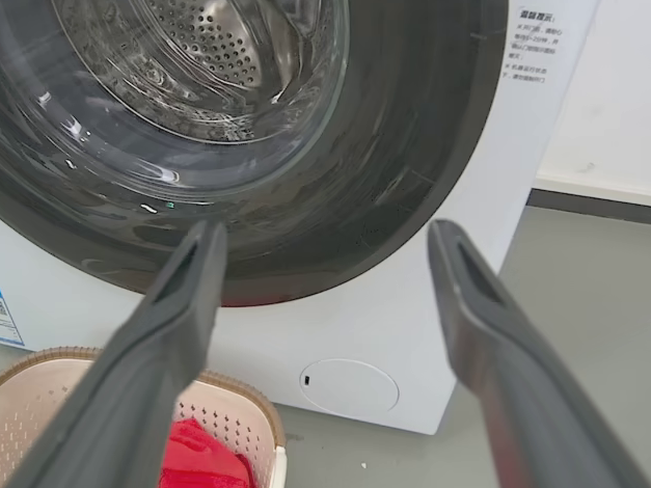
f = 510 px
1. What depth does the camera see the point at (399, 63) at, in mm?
328
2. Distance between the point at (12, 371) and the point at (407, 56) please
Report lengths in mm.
492
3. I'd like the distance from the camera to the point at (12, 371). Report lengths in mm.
526
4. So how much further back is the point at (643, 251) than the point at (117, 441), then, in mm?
931
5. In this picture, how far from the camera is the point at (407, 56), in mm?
322
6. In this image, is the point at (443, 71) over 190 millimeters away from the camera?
yes
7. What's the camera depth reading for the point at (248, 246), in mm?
453
